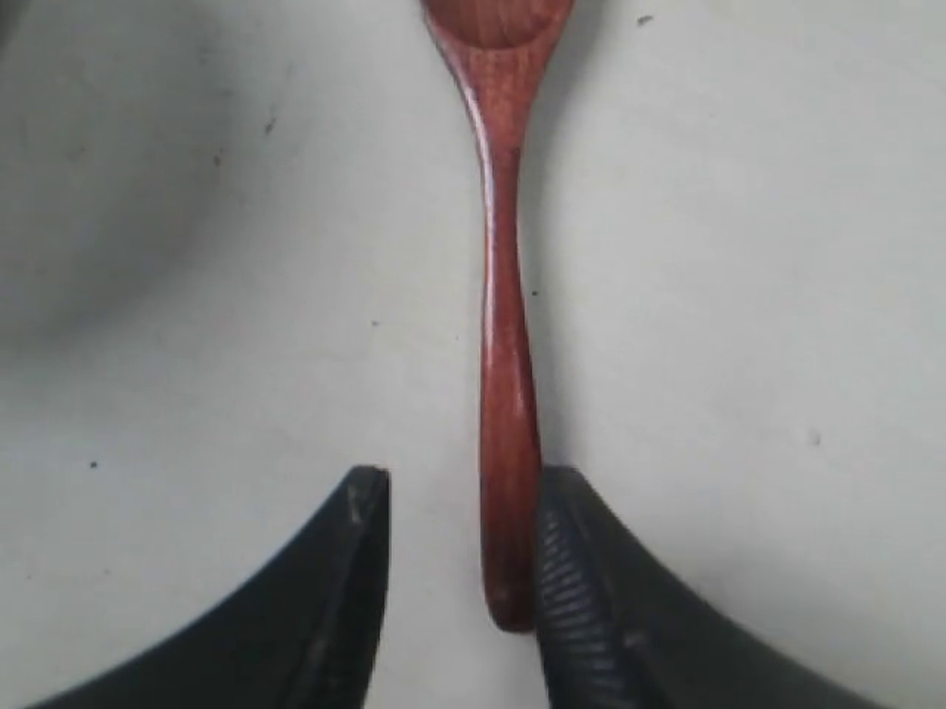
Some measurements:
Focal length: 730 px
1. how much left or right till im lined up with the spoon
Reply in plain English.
Just about 0.7 cm to the right.
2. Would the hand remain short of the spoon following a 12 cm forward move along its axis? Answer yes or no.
No.
